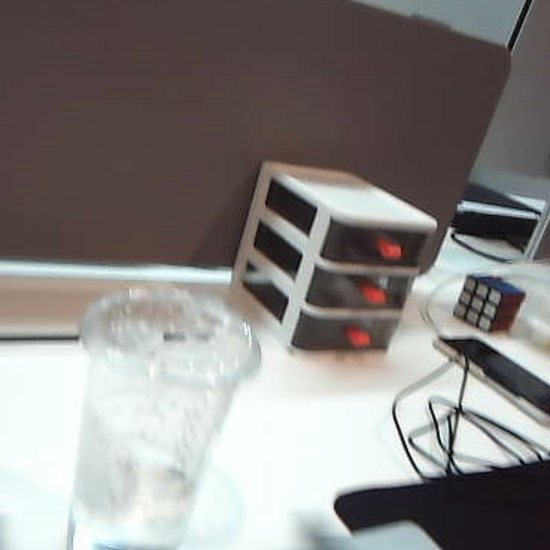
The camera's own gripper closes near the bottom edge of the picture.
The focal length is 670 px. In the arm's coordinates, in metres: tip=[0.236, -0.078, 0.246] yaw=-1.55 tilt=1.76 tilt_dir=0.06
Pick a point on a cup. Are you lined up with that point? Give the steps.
Cup: pixel (160, 431)
Spot straight below the gripper: below the picture
Error right in the picture ≈ 0.005 m
Error up in the picture ≈ 0.214 m
Picture right, in the arm's axes = (cos(yaw), sin(yaw)) = (cos(-1.55), sin(-1.55)) = (0.021, -1.000)
Picture up, in the arm's axes = (-sin(yaw), cos(yaw)) = (1.000, 0.021)
Move = error right × picture right + error up × picture up = 0.005 × (0.021, -1.000) + 0.214 × (1.000, 0.021) = (0.214, -0.001) m
Target = tip + move = (0.236, -0.078) + (0.214, -0.001) = (0.450, -0.079) m
Distance to move = √(0.214² + (-0.001)²) = 0.214 m
Lined up (within 0.02 m)? 0.214 ≥ 0.02, so no
